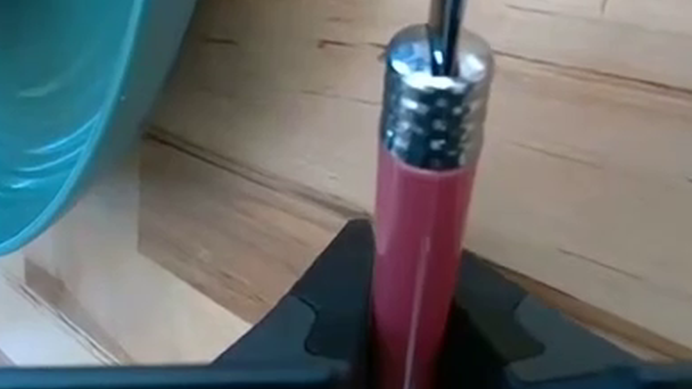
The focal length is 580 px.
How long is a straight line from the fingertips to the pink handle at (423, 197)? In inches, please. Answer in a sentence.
The straight-line distance between the gripper tips and the pink handle at (423, 197) is 2.0 inches.

